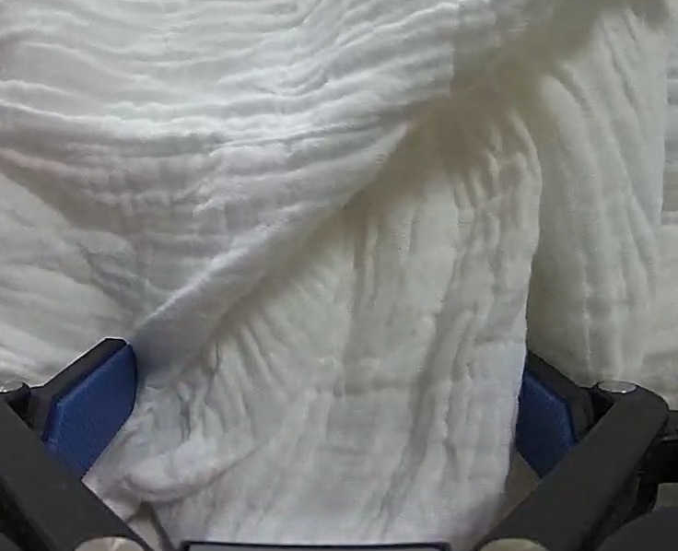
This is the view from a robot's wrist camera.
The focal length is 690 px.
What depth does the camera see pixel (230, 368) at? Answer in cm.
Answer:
11.9
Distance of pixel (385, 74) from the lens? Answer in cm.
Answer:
10.4
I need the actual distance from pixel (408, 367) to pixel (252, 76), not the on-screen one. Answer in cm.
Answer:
5.7
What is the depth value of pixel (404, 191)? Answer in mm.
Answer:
113
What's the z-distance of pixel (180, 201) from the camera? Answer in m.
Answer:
0.116
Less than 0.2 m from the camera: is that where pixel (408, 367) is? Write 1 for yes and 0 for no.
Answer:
1
